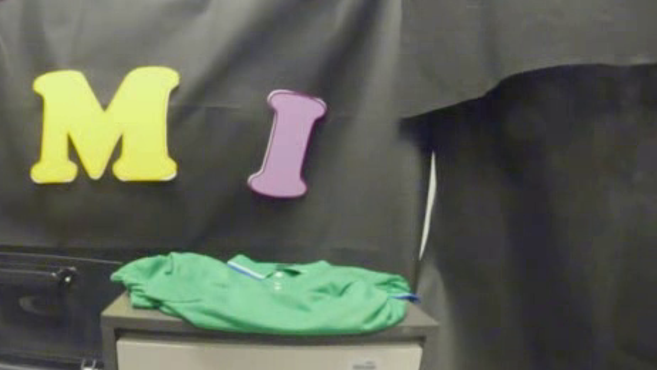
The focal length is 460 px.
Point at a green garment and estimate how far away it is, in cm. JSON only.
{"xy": [238, 295], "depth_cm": 54.9}
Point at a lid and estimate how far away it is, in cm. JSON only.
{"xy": [17, 320], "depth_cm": 79.4}
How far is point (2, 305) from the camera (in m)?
0.781
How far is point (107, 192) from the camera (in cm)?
102.2
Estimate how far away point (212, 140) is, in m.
1.046
